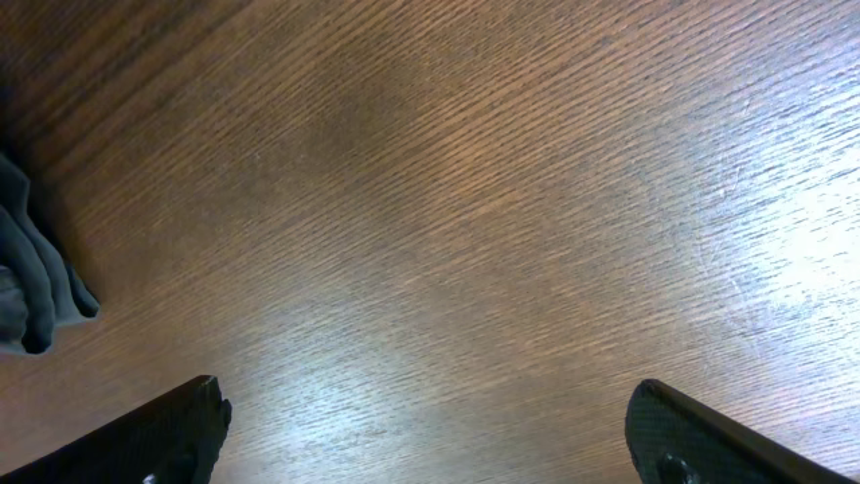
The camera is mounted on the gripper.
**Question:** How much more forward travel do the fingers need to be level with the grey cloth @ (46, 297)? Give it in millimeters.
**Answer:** 119 mm

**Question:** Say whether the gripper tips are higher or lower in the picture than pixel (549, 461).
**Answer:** Higher

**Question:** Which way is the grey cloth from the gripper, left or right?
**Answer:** Left

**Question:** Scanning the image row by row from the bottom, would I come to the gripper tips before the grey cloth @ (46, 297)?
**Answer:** Yes

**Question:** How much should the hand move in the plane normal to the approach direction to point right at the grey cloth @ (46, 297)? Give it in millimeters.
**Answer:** 198 mm to the left and 49 mm down

